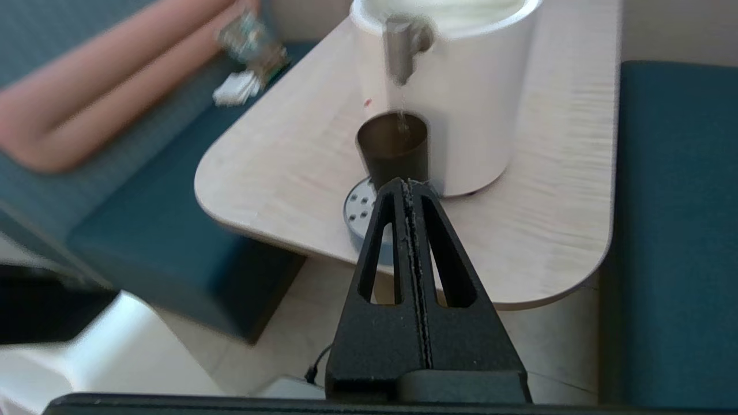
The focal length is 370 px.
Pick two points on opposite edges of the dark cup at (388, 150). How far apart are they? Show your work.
Physical size ≈ 6.5 cm
Opposite edges: (363, 156), (427, 142)
Apparent size = √((427 - 363)² + (156 - 142)²) = 66 px
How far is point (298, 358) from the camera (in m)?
1.13
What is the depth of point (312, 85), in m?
0.79
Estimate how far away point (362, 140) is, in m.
0.40
